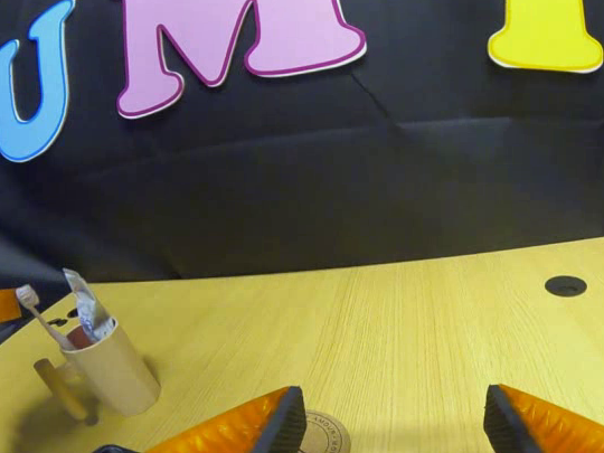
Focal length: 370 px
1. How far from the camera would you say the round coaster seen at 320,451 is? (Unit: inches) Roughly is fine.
The depth is 9 in.
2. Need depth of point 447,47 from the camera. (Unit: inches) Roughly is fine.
It's about 14 in away.
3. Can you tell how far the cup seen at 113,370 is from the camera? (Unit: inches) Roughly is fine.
Roughly 11 in from the viewpoint.
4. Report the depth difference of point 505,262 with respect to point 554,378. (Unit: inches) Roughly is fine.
9 in more distance.
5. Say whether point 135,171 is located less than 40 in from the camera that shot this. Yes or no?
yes
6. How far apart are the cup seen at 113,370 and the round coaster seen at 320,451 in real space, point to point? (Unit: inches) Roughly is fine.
Close to 8 in.
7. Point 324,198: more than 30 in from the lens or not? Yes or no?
no
